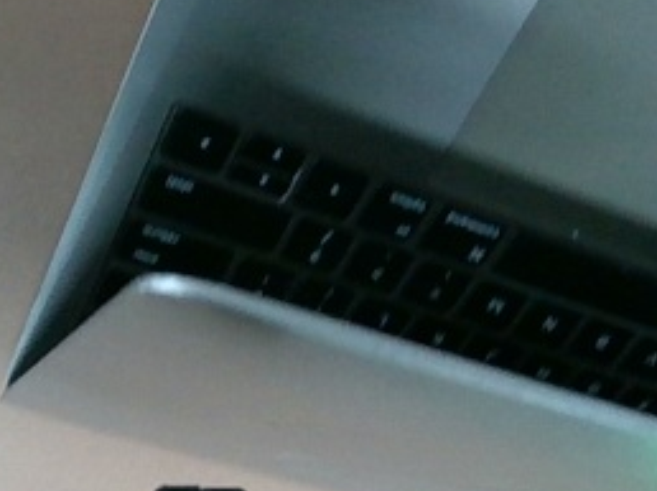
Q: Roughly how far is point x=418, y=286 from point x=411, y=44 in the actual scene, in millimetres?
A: 77 mm
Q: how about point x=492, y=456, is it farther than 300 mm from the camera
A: no
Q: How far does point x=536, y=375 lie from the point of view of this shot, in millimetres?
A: 316 mm
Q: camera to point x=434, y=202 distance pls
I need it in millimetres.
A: 272 mm
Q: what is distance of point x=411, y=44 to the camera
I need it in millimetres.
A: 242 mm
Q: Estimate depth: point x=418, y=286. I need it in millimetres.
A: 289 mm
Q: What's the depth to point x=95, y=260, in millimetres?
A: 274 mm
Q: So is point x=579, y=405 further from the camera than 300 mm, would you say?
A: no
